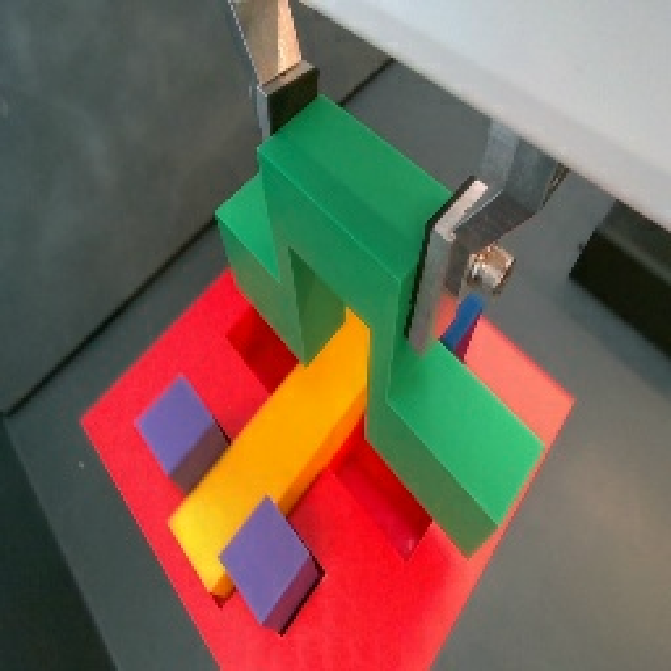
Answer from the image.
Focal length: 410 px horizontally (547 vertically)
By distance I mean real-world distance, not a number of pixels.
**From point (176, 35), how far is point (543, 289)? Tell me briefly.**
distance from point (176, 35) to point (543, 289) is roughly 36.7 centimeters

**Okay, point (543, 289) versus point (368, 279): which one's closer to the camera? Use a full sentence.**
Out of point (543, 289) and point (368, 279), closest to the camera is point (368, 279).

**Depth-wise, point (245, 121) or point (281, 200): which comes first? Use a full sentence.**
Between point (245, 121) and point (281, 200), the one more in the foreground is point (281, 200).

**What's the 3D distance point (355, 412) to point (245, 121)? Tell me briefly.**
The Euclidean distance from point (355, 412) to point (245, 121) measures 26.6 centimeters.

